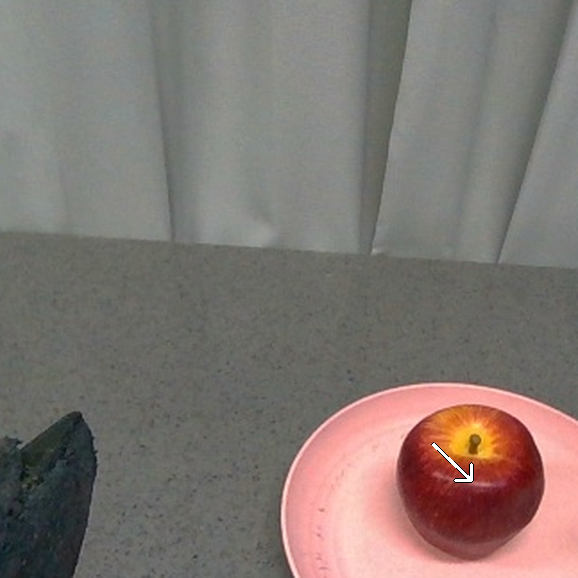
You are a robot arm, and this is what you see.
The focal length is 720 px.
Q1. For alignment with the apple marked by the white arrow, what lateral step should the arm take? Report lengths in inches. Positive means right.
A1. +2.8

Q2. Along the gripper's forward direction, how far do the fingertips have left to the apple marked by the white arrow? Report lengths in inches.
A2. 7.7

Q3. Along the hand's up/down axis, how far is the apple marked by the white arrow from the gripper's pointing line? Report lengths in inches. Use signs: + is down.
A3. +7.7

